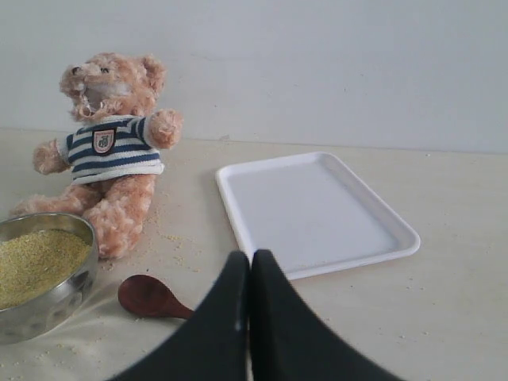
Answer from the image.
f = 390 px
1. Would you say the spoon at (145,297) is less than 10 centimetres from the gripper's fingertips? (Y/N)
N
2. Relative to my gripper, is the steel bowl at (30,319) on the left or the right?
left
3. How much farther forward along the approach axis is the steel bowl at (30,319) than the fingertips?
153 millimetres
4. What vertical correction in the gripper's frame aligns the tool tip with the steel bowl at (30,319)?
145 millimetres down
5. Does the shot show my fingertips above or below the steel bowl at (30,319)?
above
